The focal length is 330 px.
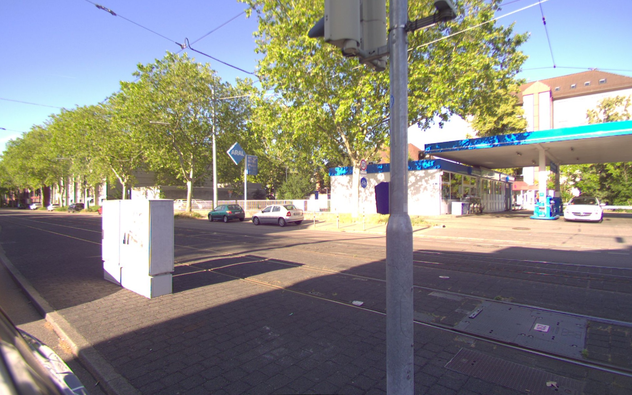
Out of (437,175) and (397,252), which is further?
(437,175)

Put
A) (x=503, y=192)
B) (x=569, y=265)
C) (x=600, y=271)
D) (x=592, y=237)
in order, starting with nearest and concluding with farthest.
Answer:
(x=600, y=271)
(x=569, y=265)
(x=592, y=237)
(x=503, y=192)

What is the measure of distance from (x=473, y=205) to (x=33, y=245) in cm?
2605

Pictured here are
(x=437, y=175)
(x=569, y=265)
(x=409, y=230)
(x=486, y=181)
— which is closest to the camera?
(x=569, y=265)

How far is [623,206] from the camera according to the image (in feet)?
121

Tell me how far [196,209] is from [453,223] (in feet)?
90.2

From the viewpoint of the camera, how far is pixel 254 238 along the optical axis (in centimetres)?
1270

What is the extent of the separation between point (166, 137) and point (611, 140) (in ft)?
124

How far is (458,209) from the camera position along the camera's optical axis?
925 inches

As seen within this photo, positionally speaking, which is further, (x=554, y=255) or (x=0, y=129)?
(x=0, y=129)

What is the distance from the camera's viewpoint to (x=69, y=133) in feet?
136

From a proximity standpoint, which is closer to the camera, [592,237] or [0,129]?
[592,237]

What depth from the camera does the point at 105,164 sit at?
155 ft

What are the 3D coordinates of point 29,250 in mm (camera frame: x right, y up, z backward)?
(-8603, -1595, -10040)

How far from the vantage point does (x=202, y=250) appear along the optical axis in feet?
31.4

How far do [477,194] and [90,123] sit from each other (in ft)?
138

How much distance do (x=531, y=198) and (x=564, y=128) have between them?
35.1m

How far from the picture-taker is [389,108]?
1914mm

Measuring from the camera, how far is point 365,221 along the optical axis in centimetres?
2060

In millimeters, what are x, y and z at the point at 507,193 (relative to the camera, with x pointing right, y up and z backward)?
(24986, 418, -41808)

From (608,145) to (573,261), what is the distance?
738 inches

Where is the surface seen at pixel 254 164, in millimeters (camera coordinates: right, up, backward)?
(-5578, 3071, -32333)

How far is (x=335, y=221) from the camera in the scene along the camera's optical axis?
863 inches
